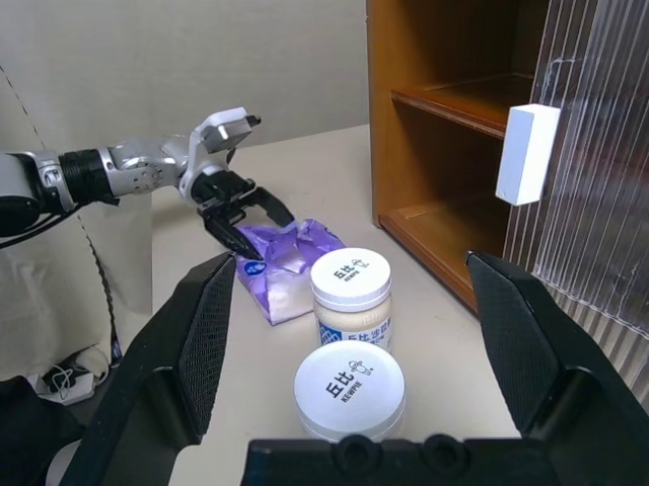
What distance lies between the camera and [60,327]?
3.427ft

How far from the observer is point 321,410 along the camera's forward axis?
17.8 cm

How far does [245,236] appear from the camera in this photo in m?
0.411

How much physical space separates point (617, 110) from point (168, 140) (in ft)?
1.365

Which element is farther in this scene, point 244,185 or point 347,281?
point 244,185

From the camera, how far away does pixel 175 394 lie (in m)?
0.071

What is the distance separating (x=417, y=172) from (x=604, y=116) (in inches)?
9.58

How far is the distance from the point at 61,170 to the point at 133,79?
0.533 meters

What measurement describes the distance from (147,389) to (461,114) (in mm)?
289

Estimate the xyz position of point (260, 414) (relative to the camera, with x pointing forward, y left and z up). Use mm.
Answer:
(280, 42, -121)

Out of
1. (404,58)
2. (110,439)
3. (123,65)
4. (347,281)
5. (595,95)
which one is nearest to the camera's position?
(110,439)

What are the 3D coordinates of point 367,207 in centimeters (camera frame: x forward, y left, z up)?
(51.8, -6.2, 4.6)

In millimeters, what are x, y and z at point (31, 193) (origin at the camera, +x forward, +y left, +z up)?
(381, 276, 47)

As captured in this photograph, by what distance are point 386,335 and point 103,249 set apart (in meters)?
0.959

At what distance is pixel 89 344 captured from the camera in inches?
43.27

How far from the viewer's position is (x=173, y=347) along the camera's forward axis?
72 millimetres

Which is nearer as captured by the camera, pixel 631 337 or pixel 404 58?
pixel 631 337

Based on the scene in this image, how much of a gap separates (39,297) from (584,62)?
1.174 meters

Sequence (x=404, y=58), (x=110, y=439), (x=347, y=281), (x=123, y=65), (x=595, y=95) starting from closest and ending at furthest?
(x=110, y=439) < (x=595, y=95) < (x=347, y=281) < (x=404, y=58) < (x=123, y=65)

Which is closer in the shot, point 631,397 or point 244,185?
point 631,397

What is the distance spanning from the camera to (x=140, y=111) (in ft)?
2.854

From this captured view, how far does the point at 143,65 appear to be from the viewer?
82.8cm

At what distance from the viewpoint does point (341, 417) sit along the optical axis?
0.175 meters
